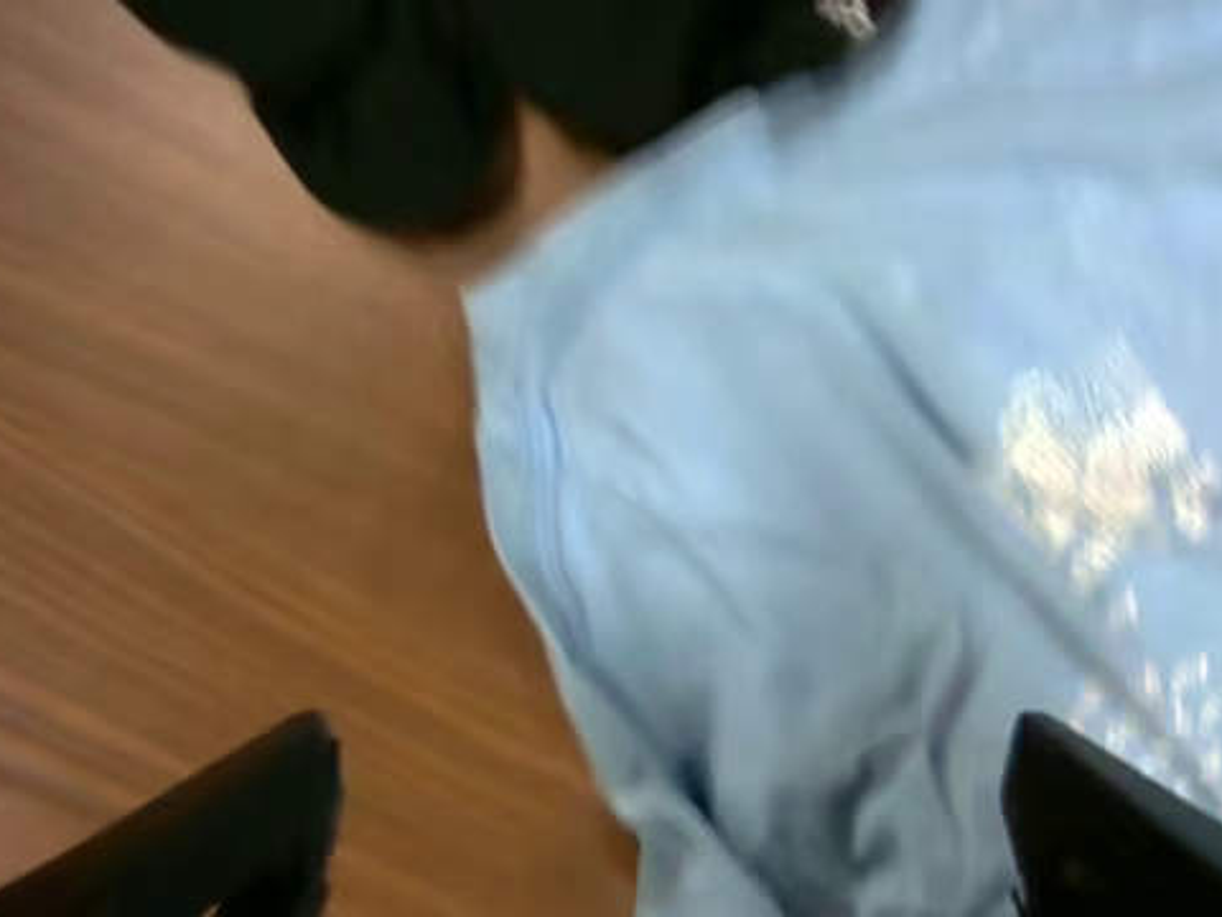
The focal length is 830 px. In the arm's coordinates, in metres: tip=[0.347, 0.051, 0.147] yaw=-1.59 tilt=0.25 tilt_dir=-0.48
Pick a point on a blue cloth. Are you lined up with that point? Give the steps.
Blue cloth: at (986, 380)
Where the gripper would land: (615, 449)
Gap right in the image ≈ 0.118 m
Gap up in the image ≈ 0.021 m
Image right, in the arm's axes = (cos(yaw), sin(yaw)) = (cos(-1.59), sin(-1.59)) = (-0.019, -1.000)
Image up, in the arm's axes = (-sin(yaw), cos(yaw)) = (1.000, -0.019)
Move = gap right × image right + gap up × image up = 0.118 × (-0.019, -1.000) + 0.021 × (1.000, -0.019) = (0.019, -0.118) m
Goal = tip + move = (0.347, 0.051) + (0.019, -0.118) = (0.366, -0.067) m
Distance to move = √(0.019² + (-0.118)²) = 0.120 m
Lined up (within 0.02 m)? 0.120 ≥ 0.02, so no
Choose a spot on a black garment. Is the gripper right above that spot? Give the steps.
Black garment: at (380, 77)
Where the gripper would land: (615, 449)
Gap right in the image ≈ -0.055 m
Gap up in the image ≈ 0.096 m
Image right, in the arm's axes = (cos(yaw), sin(yaw)) = (cos(-1.59), sin(-1.59)) = (-0.019, -1.000)
Image up, in the arm's axes = (-sin(yaw), cos(yaw)) = (1.000, -0.019)
Move = gap right × image right + gap up × image up = -0.055 × (-0.019, -1.000) + 0.096 × (1.000, -0.019) = (0.097, 0.053) m
Goal = tip + move = (0.347, 0.051) + (0.097, 0.053) = (0.444, 0.104) m
Distance to move = √(0.097² + 0.053²) = 0.111 m
Lined up (within 0.02 m)? 0.111 ≥ 0.02, so no
